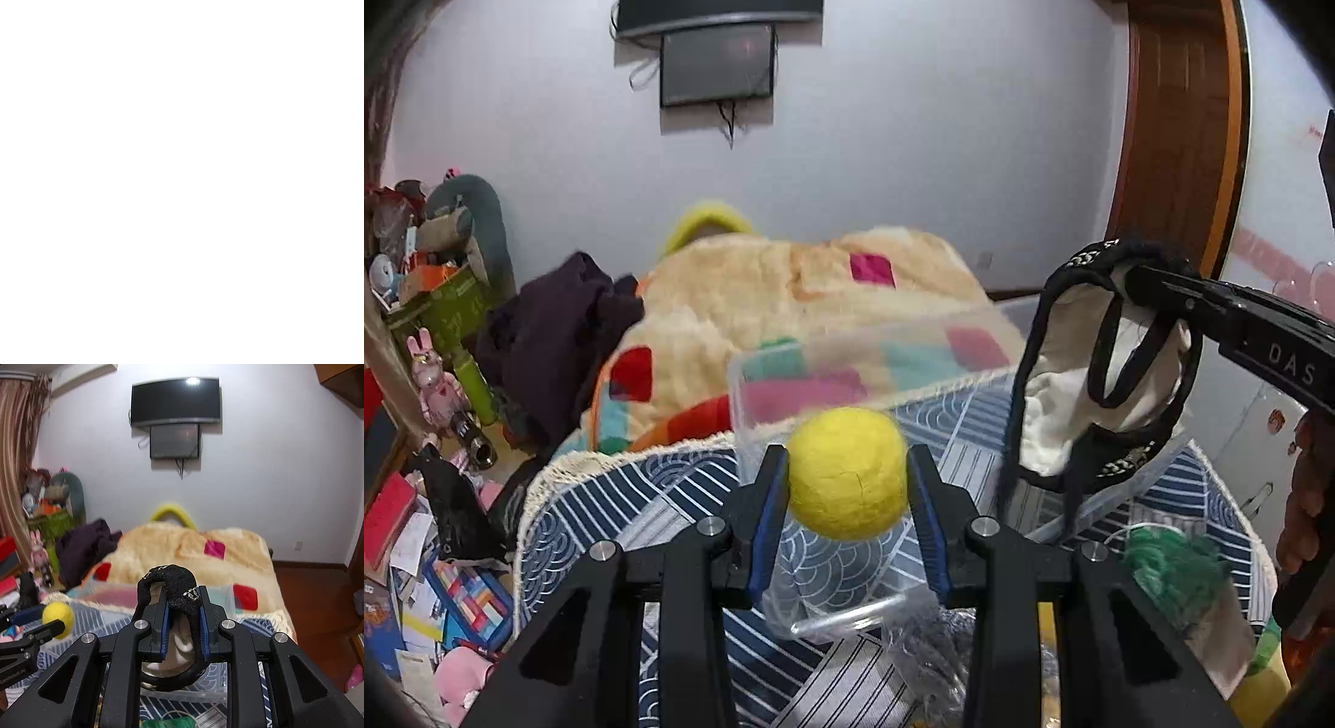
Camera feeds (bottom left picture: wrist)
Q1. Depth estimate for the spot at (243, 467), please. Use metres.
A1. 1.257m

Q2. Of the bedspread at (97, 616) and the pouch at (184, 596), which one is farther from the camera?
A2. The bedspread

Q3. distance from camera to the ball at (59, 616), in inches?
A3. 6.1in

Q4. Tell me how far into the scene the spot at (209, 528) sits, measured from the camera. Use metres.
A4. 1.535m

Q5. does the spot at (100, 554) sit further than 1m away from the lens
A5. No

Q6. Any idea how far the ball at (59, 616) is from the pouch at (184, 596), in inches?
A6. 6.4in

